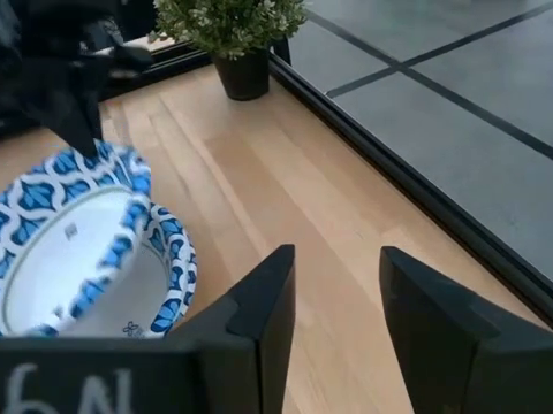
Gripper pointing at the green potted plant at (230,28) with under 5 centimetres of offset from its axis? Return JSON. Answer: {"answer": false}
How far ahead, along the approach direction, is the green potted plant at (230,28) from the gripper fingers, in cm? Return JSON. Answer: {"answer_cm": 37.0}
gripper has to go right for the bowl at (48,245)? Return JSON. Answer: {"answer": false}
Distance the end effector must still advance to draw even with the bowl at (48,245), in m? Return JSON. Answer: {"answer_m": 0.185}
